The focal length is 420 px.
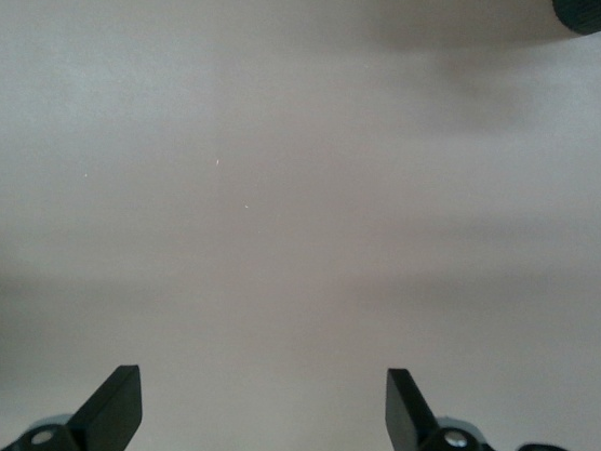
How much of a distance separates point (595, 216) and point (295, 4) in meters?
0.47

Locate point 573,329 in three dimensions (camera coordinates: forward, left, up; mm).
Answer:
(581, -380, -145)

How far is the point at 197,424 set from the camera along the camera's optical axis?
617 mm

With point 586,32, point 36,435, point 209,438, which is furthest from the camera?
point 209,438

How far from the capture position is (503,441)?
62.1cm

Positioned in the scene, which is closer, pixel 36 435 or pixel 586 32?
pixel 36 435

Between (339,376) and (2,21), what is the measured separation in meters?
0.63

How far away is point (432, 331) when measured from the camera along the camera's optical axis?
58.2 cm

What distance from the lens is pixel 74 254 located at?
55.9 cm

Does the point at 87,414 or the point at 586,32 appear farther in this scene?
the point at 586,32

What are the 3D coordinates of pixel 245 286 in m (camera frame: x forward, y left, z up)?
(0.569, 0.074, -0.082)

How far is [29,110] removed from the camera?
0.52m

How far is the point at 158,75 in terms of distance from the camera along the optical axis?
50.9 cm

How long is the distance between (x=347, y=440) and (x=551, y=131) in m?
0.51

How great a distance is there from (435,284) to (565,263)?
17.6 centimetres

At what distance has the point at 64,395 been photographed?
0.61m

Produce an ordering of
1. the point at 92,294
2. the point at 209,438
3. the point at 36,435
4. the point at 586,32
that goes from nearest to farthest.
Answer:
the point at 36,435
the point at 586,32
the point at 92,294
the point at 209,438

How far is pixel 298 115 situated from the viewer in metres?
0.52

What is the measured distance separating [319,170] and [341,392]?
12.63 inches

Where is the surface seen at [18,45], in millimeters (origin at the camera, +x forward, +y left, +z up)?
(501, 343, 219)

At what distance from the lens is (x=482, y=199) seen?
54.2 centimetres

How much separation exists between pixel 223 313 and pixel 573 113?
519 mm

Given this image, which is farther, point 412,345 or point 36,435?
point 412,345
